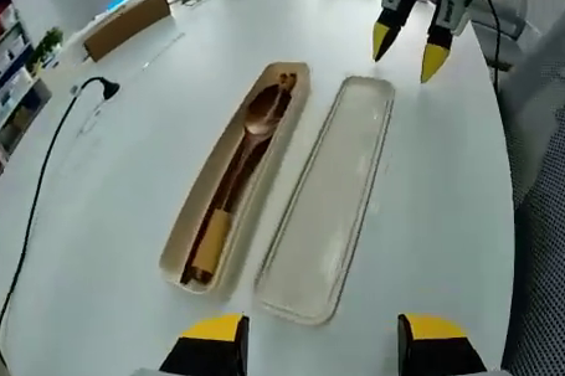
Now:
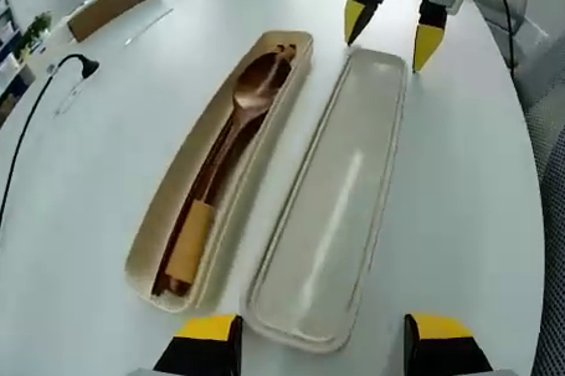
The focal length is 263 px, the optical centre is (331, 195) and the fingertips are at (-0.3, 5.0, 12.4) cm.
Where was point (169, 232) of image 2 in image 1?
[195, 235]
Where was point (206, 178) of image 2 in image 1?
[224, 191]
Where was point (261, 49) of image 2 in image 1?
[267, 78]
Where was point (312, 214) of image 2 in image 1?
[307, 219]
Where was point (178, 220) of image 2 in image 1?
[202, 225]
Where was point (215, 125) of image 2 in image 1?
[231, 147]
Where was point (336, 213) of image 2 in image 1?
[326, 219]
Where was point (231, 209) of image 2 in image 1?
[244, 215]
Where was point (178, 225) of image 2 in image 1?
[202, 229]
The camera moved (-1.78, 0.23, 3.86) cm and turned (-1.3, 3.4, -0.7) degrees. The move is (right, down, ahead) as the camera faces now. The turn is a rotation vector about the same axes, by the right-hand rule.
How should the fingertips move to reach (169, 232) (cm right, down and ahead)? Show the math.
Same point in image 1: (195, 235)
Lens distortion: too large to triangulate
Estimated depth ≈ 13.3 cm
Right of the camera ≈ -9.5 cm
Down from the camera ≈ 2.2 cm
Offset = (right, down, depth) − fingertips = (-9.5, 2.2, 13.3) − (-0.3, 5.0, 12.4) = (-9.2, -2.8, 0.9) cm
If I closed now, would that point be between the fingertips? no
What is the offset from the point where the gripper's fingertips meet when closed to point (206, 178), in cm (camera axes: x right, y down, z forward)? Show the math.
Same point in image 1: (224, 191)
Lens distortion: small
With the camera's turn undone = (224, 191) rotated by (1.3, -3.4, 0.7) degrees = (205, 183)
Shift in y = 183 − 178 = 5 px, too small to triangulate
Estimated depth ≈ 14.7 cm
Right of the camera ≈ -7.6 cm
Down from the camera ≈ -1.0 cm
Offset = (right, down, depth) − fingertips = (-7.6, -1.0, 14.7) − (-0.3, 5.0, 12.4) = (-7.3, -6.0, 2.3) cm
If I closed now, would that point be between the fingertips? no
